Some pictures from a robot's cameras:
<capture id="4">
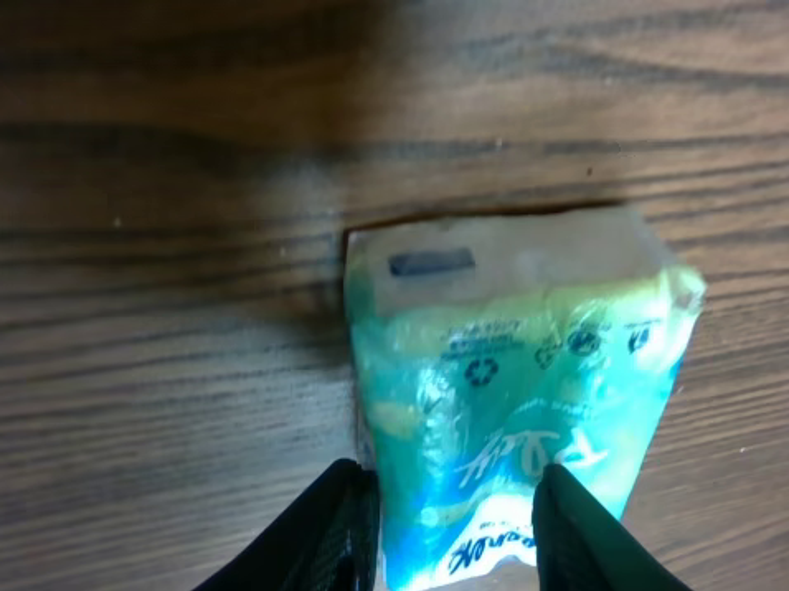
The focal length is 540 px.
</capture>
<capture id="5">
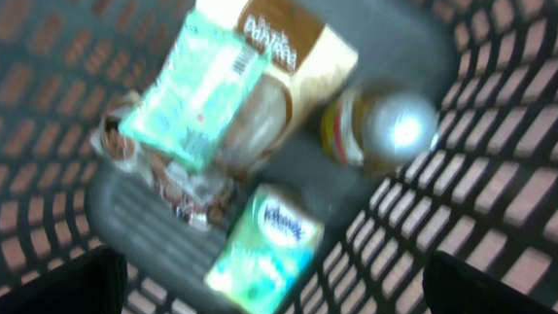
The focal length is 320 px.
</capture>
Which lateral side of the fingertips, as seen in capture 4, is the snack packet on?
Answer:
right
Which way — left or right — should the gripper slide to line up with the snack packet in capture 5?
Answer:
left
